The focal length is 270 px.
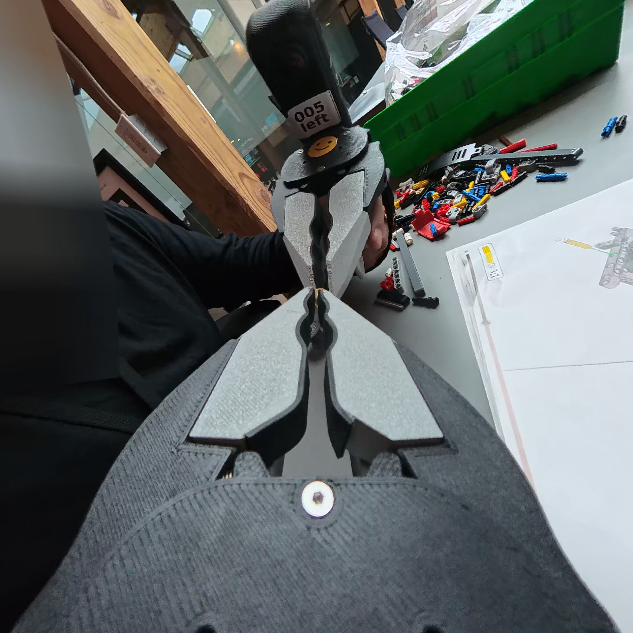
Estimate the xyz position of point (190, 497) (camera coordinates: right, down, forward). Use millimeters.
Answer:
(-24, 34, 50)

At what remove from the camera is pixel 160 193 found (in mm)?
2859

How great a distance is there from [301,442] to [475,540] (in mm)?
199

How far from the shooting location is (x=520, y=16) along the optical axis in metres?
0.285

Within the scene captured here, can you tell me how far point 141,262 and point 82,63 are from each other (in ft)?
2.579

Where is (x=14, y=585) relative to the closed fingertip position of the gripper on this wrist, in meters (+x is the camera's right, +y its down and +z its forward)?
(-0.205, 0.197, 0.028)

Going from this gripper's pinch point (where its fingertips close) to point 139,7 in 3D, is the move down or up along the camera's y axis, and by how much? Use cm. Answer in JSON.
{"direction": "up", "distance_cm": 341.0}

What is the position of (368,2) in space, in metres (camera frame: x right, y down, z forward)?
(0.698, -4.189, 3.546)

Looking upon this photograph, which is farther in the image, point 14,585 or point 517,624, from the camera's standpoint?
point 14,585

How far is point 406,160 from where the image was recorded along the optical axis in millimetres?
432

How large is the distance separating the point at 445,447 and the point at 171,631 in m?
0.058

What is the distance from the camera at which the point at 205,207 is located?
936 millimetres

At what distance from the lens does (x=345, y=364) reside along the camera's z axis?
8.6 cm

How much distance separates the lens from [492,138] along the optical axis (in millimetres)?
355

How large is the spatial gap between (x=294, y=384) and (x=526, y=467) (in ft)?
0.419

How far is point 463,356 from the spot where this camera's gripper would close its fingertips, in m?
0.118

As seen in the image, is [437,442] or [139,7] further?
[139,7]

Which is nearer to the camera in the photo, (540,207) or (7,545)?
(7,545)

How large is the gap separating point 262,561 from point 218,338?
1.256 ft

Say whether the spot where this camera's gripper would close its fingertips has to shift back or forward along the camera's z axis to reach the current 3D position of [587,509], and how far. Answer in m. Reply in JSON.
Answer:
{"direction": "back", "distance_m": 0.045}

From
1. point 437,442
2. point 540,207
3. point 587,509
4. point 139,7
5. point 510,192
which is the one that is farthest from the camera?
point 139,7

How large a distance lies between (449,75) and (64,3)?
901 mm

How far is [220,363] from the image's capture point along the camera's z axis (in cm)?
8.6

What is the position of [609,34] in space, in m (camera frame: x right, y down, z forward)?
(0.310, -0.298, 0.281)

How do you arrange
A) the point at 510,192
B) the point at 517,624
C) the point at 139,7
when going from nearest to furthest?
the point at 517,624 < the point at 510,192 < the point at 139,7

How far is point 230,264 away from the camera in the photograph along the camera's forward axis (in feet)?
1.439

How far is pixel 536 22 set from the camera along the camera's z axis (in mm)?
286
